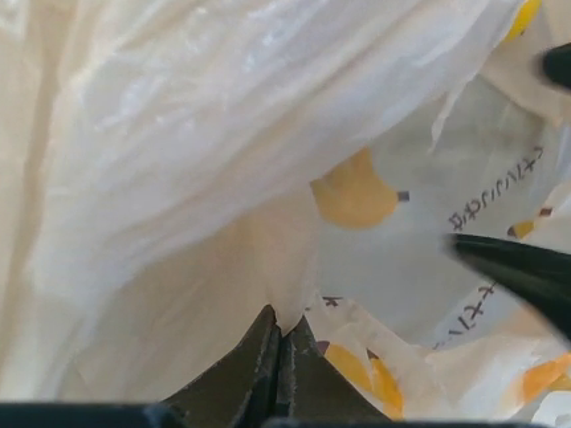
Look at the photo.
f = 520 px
Question: Keeping the smooth yellow fruit at column 354, row 200 where it is, which way must the plastic bag at column 130, row 107 be moved to reach it, right or left?
Answer: Right.

Question: Is the smooth yellow fruit at column 354, row 200 too wide relative to a 0.07 metres gripper opening? Reply YES or NO.
Answer: NO.

Question: On screen, relative to the plastic bag at column 130, row 107, is the smooth yellow fruit at column 354, row 200 up or down?
Answer: Down.

